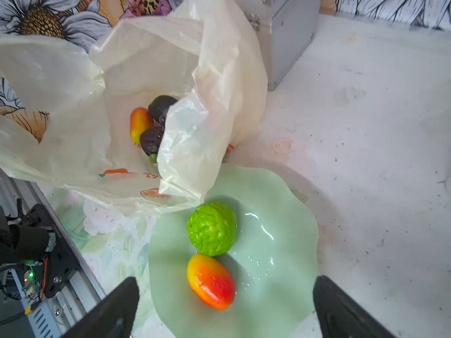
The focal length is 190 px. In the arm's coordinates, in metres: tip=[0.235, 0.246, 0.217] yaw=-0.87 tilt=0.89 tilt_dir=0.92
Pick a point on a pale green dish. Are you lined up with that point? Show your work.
Pale green dish: pixel (269, 261)
Spot straight below the gripper: (258, 271)
Gap right in the picture ≈ 0.017 m
Gap up in the picture ≈ 0.013 m
Picture right, in the arm's axes = (cos(yaw), sin(yaw)) = (cos(-0.87), sin(-0.87)) = (0.645, -0.764)
Picture up, in the arm's axes = (-sin(yaw), cos(yaw)) = (0.764, 0.645)
Move = gap right × picture right + gap up × picture up = 0.017 × (0.645, -0.764) + 0.013 × (0.764, 0.645) = (0.021, -0.005) m
Goal = tip + move = (0.235, 0.246) + (0.021, -0.005) = (0.256, 0.241) m
Length of the move = √(0.021² + (-0.005)²) = 0.022 m
Lined up (within 0.02 m)? 0.022 ≥ 0.02, so no
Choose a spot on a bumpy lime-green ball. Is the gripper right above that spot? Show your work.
Bumpy lime-green ball: pixel (211, 226)
Spot straight below the gripper: (258, 271)
Gap right in the picture ≈ -0.053 m
Gap up in the picture ≈ 0.054 m
Picture right, in the arm's axes = (cos(yaw), sin(yaw)) = (cos(-0.87), sin(-0.87)) = (0.645, -0.764)
Picture up, in the arm's axes = (-sin(yaw), cos(yaw)) = (0.764, 0.645)
Move = gap right × picture right + gap up × picture up = -0.053 × (0.645, -0.764) + 0.054 × (0.764, 0.645) = (0.007, 0.075) m
Goal = tip + move = (0.235, 0.246) + (0.007, 0.075) = (0.242, 0.321) m
Length of the move = √(0.007² + 0.075²) = 0.075 m
Lined up (within 0.02 m)? 0.075 ≥ 0.02, so no
